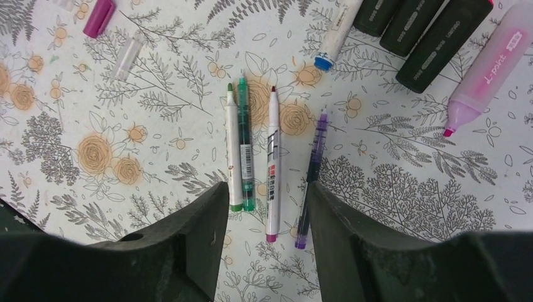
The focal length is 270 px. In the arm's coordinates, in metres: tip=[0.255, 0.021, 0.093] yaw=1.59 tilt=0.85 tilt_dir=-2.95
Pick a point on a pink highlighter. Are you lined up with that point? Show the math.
Pink highlighter: at (498, 58)
Where the gripper would land if lowered vertically: (288, 170)
Offset right in the image ≈ 0.153 m
Offset up in the image ≈ 0.083 m
Image right, in the arm's axes = (cos(yaw), sin(yaw)) = (cos(1.59), sin(1.59)) = (-0.019, 1.000)
Image up, in the arm's axes = (-sin(yaw), cos(yaw)) = (-1.000, -0.019)
Move = offset right × image right + offset up × image up = 0.153 × (-0.019, 1.000) + 0.083 × (-1.000, -0.019) = (-0.086, 0.151) m
Goal = tip + move = (0.255, 0.021) + (-0.086, 0.151) = (0.169, 0.172) m
Distance to move = √((-0.086)² + 0.151²) = 0.174 m
Lined up (within 0.02 m)? 0.174 ≥ 0.02, so no
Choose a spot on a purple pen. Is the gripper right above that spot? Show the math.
Purple pen: at (318, 141)
Where the gripper would land if lowered vertically: (288, 170)
Offset right in the image ≈ 0.026 m
Offset up in the image ≈ 0.025 m
Image right, in the arm's axes = (cos(yaw), sin(yaw)) = (cos(1.59), sin(1.59)) = (-0.019, 1.000)
Image up, in the arm's axes = (-sin(yaw), cos(yaw)) = (-1.000, -0.019)
Move = offset right × image right + offset up × image up = 0.026 × (-0.019, 1.000) + 0.025 × (-1.000, -0.019) = (-0.025, 0.026) m
Goal = tip + move = (0.255, 0.021) + (-0.025, 0.026) = (0.230, 0.047) m
Distance to move = √((-0.025)² + 0.026²) = 0.036 m
Lined up (within 0.02 m)? 0.036 ≥ 0.02, so no
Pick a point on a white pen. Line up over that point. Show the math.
White pen: at (273, 148)
Where the gripper would land if lowered vertically: (288, 170)
Offset right in the image ≈ -0.012 m
Offset up in the image ≈ 0.020 m
Image right, in the arm's axes = (cos(yaw), sin(yaw)) = (cos(1.59), sin(1.59)) = (-0.019, 1.000)
Image up, in the arm's axes = (-sin(yaw), cos(yaw)) = (-1.000, -0.019)
Move = offset right × image right + offset up × image up = -0.012 × (-0.019, 1.000) + 0.020 × (-1.000, -0.019) = (-0.020, -0.012) m
Goal = tip + move = (0.255, 0.021) + (-0.020, -0.012) = (0.235, 0.009) m
Distance to move = √((-0.020)² + (-0.012)²) = 0.023 m
Already lined up (within 0.02 m)? 0.023 ≥ 0.02, so no
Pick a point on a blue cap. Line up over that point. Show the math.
Blue cap: at (322, 64)
Where the gripper would land if lowered vertically: (288, 170)
Offset right in the image ≈ 0.030 m
Offset up in the image ≈ 0.086 m
Image right, in the arm's axes = (cos(yaw), sin(yaw)) = (cos(1.59), sin(1.59)) = (-0.019, 1.000)
Image up, in the arm's axes = (-sin(yaw), cos(yaw)) = (-1.000, -0.019)
Move = offset right × image right + offset up × image up = 0.030 × (-0.019, 1.000) + 0.086 × (-1.000, -0.019) = (-0.087, 0.028) m
Goal = tip + move = (0.255, 0.021) + (-0.087, 0.028) = (0.168, 0.049) m
Distance to move = √((-0.087)² + 0.028²) = 0.091 m
Already lined up (within 0.02 m)? 0.091 ≥ 0.02, so no
